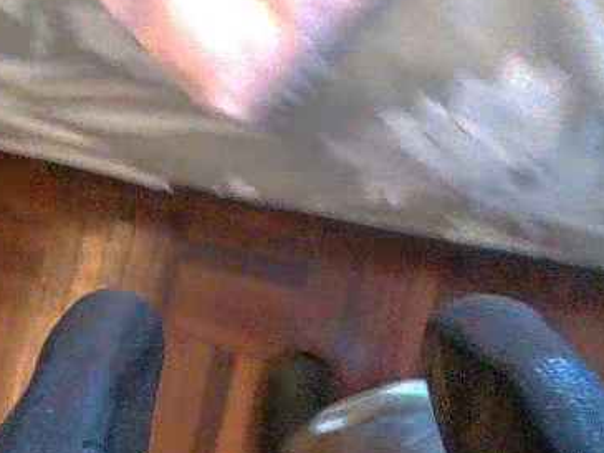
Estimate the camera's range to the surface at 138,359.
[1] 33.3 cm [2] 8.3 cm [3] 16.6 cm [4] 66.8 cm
2
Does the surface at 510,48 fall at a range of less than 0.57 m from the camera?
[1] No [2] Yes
2
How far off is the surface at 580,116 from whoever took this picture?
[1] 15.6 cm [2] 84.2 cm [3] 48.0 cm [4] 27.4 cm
4
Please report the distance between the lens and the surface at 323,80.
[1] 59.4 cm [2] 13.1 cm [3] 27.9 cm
3
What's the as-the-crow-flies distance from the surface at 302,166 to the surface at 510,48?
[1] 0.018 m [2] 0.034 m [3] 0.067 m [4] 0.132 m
4
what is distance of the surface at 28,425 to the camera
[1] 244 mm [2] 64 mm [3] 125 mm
2
